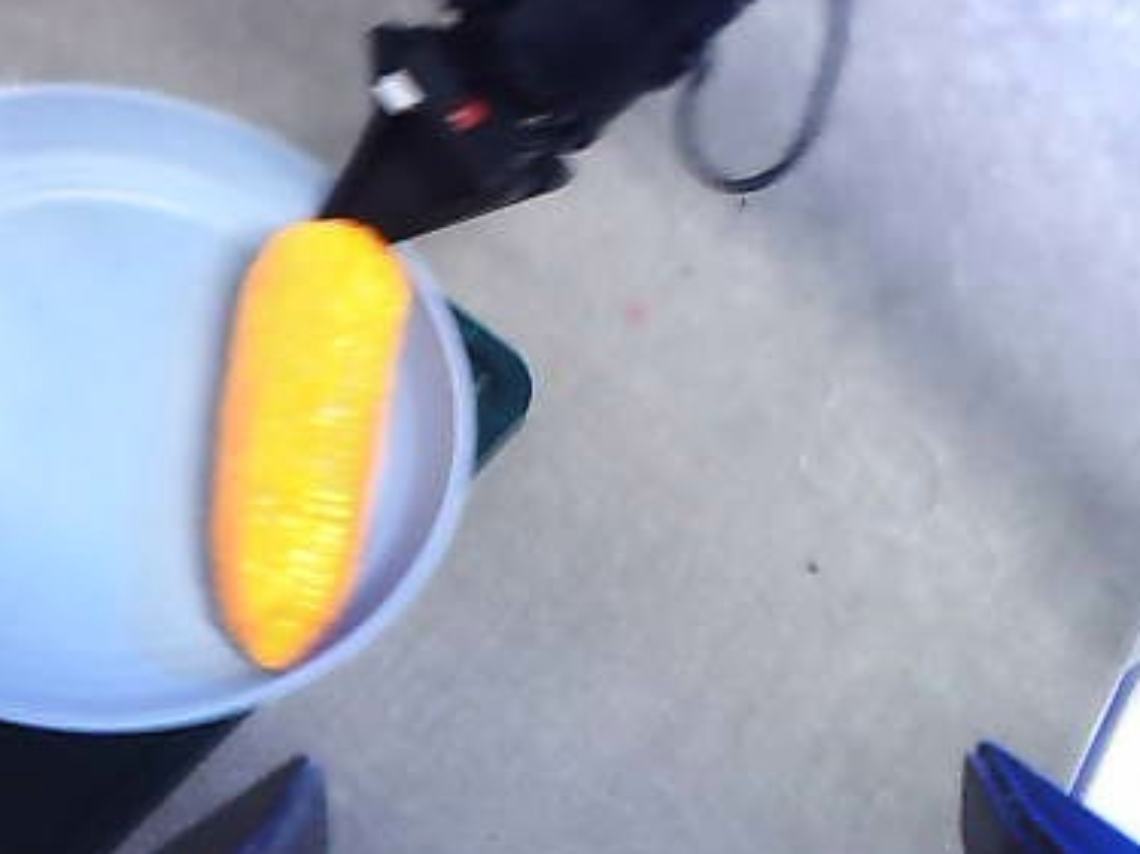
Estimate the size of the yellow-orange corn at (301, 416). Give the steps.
Real size ≈ 13.5 cm
Opposite edges: (254, 658), (340, 220)
Apparent size = √((340 − 254)² + (658 − 220)²) = 446 px
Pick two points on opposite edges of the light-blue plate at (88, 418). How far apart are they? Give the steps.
Real size ≈ 19.9 cm
Opposite edges: (88, 86), (88, 727)
Apparent size = 727 − 86 = 641 px
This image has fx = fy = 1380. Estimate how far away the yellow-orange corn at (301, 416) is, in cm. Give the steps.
Depth = focal length × real size / apparent size = 1380 × 13.5 / 446 = 41.8 cm
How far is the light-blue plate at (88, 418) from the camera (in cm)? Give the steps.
Depth = focal length × real size / apparent size = 1380 × 19.9 / 641 = 42.8 cm
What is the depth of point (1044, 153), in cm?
73.5
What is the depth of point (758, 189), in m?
0.66
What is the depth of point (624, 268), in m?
0.62
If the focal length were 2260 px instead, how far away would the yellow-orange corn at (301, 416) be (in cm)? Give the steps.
Depth = focal length × real size / apparent size = 2260 × 13.5 / 446 = 68.4 cm
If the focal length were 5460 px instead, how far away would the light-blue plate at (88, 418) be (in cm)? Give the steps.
Depth = focal length × real size / apparent size = 5460 × 19.9 / 641 = 169.5 cm
